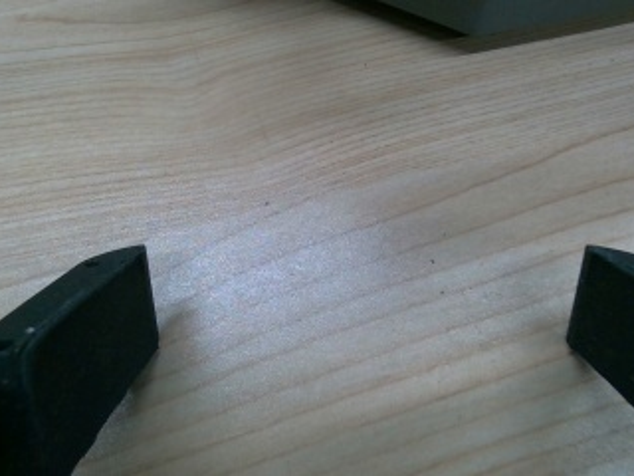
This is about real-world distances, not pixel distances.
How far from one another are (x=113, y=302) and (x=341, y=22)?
4.61 inches

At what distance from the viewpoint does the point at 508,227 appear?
0.358ft

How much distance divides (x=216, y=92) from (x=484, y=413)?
112mm

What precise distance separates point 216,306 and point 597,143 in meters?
0.113

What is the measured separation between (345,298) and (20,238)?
0.083 metres

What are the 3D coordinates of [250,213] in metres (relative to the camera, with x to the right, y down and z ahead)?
(-0.017, -0.006, 0.111)

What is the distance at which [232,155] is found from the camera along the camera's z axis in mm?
120

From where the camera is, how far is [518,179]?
0.379 ft

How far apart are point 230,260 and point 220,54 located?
0.237 ft

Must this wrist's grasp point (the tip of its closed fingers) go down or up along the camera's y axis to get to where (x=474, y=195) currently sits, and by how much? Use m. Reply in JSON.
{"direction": "up", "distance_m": 0.019}

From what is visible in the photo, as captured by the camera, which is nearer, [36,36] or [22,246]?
[22,246]

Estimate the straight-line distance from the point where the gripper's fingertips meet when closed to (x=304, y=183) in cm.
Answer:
2.6

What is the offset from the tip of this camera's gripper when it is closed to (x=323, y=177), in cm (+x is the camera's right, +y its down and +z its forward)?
(-0.8, -2.4, 0.3)

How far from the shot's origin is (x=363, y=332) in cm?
9.7

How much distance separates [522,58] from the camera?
0.136 meters

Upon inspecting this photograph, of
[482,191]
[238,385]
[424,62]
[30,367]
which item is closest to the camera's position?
[30,367]

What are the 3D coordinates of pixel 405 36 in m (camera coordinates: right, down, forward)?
(0.029, -0.066, 0.141)

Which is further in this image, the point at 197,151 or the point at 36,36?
the point at 36,36

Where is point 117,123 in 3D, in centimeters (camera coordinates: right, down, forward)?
(-5.8, -3.3, 12.5)

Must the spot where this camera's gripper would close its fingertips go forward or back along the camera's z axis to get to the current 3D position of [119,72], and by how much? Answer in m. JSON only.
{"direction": "forward", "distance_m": 0.021}

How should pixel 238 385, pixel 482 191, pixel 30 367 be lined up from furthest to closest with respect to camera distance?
pixel 482 191 → pixel 238 385 → pixel 30 367

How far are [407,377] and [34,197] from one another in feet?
0.346

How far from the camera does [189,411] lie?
9.0cm

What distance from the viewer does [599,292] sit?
0.076 m

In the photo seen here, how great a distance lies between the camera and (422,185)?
0.115 m

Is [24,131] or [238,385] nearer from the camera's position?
[238,385]

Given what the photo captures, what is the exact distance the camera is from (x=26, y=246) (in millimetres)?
108
